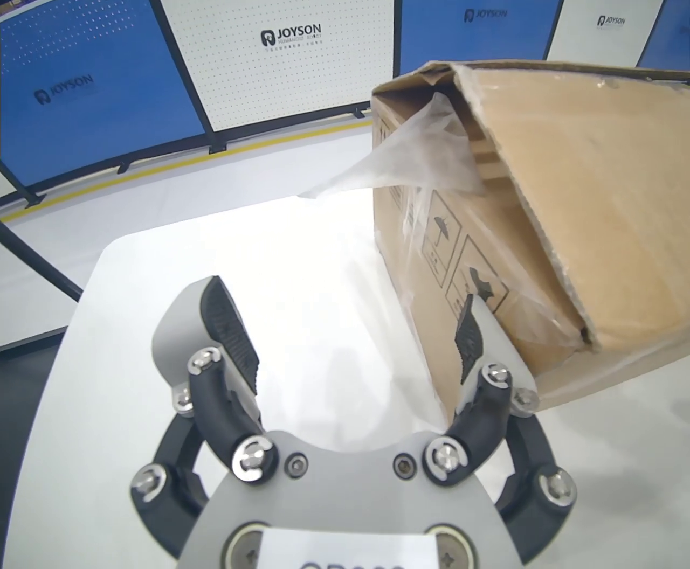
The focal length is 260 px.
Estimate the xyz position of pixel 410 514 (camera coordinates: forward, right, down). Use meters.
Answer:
(0.053, 0.013, 0.050)

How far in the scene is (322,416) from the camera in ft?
0.71

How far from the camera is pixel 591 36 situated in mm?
1967

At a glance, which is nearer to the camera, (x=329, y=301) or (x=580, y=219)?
(x=580, y=219)

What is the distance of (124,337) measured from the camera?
278 mm

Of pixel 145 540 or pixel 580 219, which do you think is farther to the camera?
pixel 145 540

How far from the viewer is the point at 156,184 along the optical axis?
171.1 cm

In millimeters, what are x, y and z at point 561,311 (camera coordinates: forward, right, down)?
(77, 65, 8)

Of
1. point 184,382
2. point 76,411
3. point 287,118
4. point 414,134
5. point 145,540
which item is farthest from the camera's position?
point 287,118

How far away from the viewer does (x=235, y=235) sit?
363 millimetres

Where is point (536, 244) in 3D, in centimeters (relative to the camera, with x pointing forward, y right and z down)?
(8.8, 6.4, -1.4)

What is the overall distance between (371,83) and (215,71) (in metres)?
1.11

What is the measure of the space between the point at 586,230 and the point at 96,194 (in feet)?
8.40

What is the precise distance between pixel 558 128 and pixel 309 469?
0.507ft

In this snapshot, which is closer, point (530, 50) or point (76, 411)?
point (76, 411)

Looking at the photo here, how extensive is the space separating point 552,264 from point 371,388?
18.0 cm

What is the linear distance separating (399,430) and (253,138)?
2.37 metres

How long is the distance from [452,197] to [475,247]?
30 mm

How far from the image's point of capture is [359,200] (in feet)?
1.28

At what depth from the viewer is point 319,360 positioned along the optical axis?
0.25 metres

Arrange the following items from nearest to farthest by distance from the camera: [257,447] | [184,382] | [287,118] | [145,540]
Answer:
[257,447], [184,382], [145,540], [287,118]

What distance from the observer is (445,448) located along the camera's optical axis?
61mm

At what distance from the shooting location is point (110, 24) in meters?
1.28
